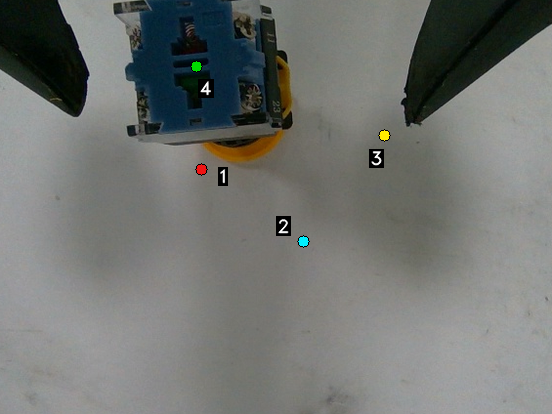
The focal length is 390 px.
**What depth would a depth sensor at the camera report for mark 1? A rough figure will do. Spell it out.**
sixteen centimetres

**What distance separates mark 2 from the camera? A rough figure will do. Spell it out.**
sixteen centimetres

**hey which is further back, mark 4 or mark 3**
mark 3

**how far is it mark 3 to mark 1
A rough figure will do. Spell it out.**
eight centimetres

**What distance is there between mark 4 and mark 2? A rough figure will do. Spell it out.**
nine centimetres

